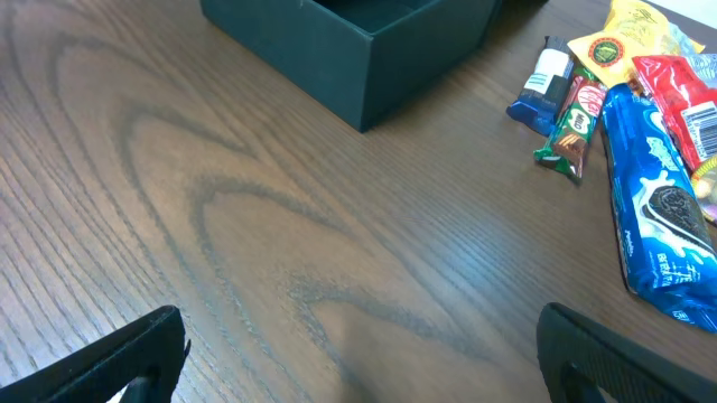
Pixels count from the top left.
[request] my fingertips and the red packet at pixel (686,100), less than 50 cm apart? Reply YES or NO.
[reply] YES
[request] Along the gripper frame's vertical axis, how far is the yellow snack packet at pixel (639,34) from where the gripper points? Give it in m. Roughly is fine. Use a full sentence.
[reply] For the arm to point straight at the yellow snack packet at pixel (639,34), its up/down shift in the end effector's frame is 0.07 m up.
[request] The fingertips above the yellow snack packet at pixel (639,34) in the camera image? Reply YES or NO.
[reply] NO.
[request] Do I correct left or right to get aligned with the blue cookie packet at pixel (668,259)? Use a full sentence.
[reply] Relative to my fingers, the blue cookie packet at pixel (668,259) is on my right.
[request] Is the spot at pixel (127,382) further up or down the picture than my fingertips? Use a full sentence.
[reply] The spot at pixel (127,382) is further down in the picture.
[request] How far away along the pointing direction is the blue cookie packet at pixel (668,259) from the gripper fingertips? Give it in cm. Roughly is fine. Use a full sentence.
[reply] The blue cookie packet at pixel (668,259) lies ahead of the gripper tips, along the gripper axis, by 9 cm.
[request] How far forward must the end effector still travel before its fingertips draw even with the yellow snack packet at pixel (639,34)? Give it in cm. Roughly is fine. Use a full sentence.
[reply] The yellow snack packet at pixel (639,34) lies ahead of the gripper tips, along the gripper axis, by 30 cm.
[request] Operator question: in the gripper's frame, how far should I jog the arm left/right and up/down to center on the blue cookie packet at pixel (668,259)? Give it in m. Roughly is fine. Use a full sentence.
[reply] To line the gripper up with the blue cookie packet at pixel (668,259) in its own frame, it should move 0.17 m to the right and 0.04 m down.
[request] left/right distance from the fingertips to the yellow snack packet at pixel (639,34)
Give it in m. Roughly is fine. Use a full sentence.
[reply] The left/right displacement of the yellow snack packet at pixel (639,34) relative to the tool tip is 0.26 m to the right.
